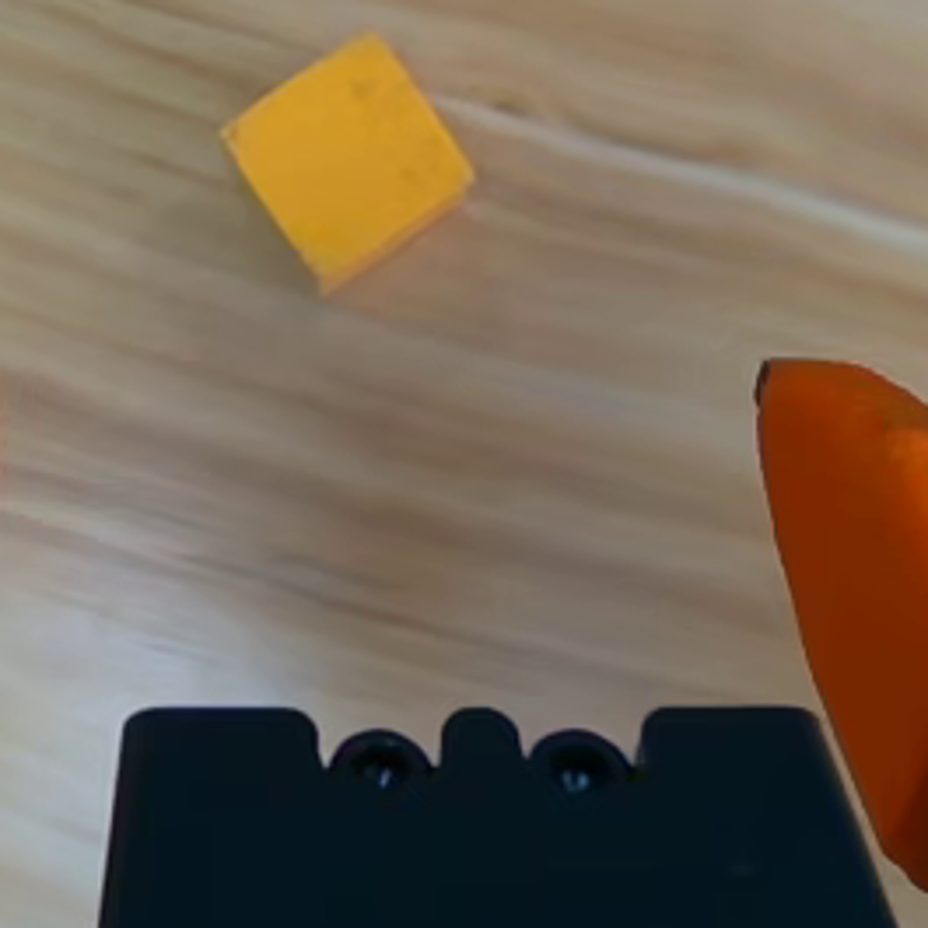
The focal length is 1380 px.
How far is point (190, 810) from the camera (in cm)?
7.8
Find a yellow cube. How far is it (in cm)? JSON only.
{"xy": [348, 159], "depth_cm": 28.6}
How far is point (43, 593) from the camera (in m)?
0.318
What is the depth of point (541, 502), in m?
0.318
